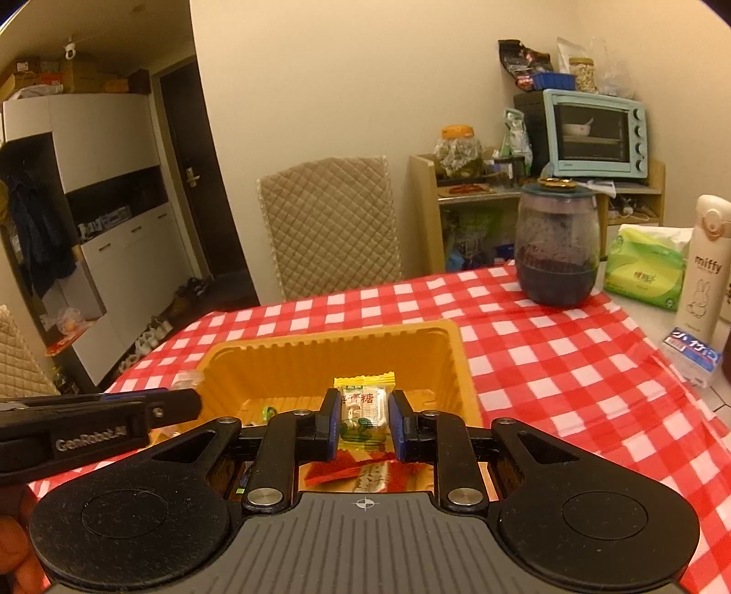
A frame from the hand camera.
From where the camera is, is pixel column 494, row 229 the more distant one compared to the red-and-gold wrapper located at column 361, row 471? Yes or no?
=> yes
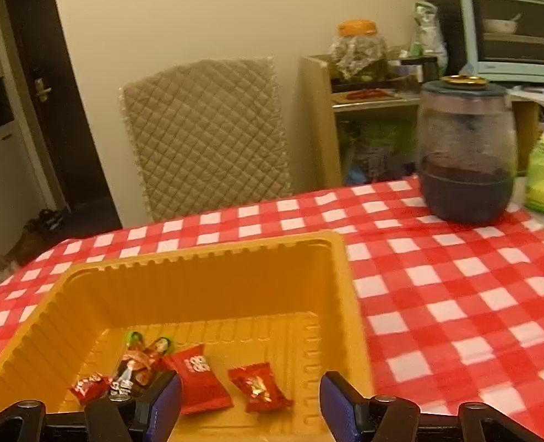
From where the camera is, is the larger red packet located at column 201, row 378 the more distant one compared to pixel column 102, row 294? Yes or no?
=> no
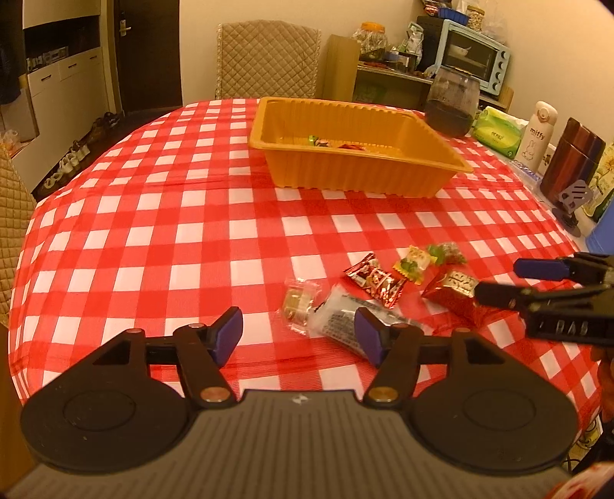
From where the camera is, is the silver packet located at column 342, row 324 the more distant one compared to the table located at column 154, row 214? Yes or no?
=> no
